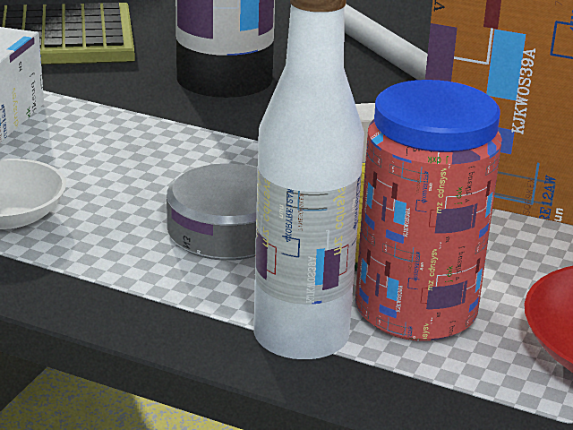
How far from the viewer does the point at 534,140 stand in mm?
843

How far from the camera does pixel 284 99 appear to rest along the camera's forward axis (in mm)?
643

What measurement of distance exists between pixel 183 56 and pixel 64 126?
0.132m

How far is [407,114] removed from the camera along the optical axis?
2.206ft

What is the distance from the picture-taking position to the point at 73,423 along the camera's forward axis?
191.7 cm

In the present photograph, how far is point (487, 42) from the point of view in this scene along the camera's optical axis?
2.700ft

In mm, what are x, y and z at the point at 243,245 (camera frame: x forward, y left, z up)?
(796, 29, -21)

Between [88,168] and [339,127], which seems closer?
[339,127]

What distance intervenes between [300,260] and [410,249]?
0.222ft

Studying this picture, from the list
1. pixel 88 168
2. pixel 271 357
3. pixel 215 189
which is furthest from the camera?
pixel 88 168

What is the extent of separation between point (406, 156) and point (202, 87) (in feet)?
1.341

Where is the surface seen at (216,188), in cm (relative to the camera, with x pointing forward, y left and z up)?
(82.0, 4.9, 1.8)

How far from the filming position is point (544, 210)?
86.5 centimetres

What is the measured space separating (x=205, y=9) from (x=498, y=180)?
304 millimetres

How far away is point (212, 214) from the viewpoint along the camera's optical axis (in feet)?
2.587

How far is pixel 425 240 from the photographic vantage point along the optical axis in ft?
2.257

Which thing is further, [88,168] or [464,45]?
[88,168]

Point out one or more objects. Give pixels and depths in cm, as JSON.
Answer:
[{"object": "jar", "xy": [427, 208], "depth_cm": 67.7}]
